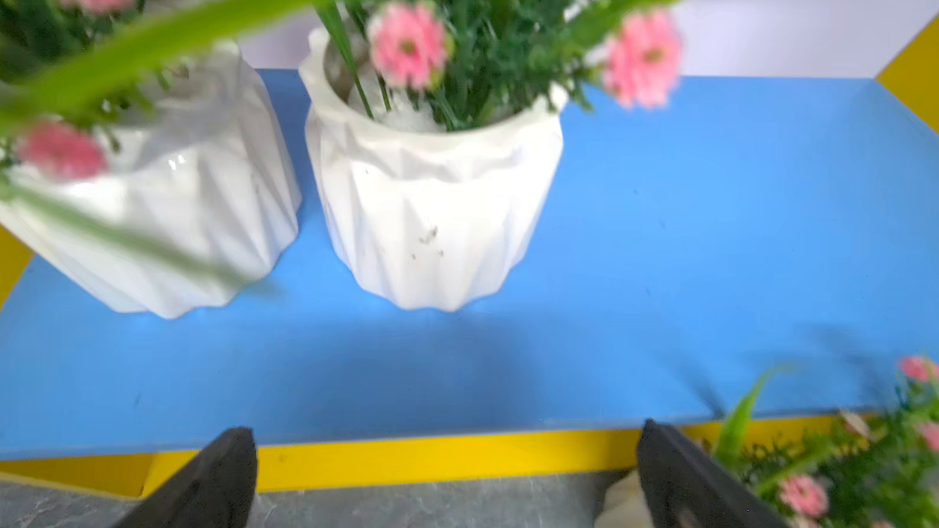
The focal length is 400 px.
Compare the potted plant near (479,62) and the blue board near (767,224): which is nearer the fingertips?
It's the potted plant.
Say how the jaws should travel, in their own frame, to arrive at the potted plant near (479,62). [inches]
In the end effector's own frame, reaching the potted plant near (479,62) takes a move of 0.4 inches to the right, 3.1 inches up and 1.6 inches forward.
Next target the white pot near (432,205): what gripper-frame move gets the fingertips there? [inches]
I'd say 0.1 inches to the left, 1.6 inches up and 1.6 inches forward.
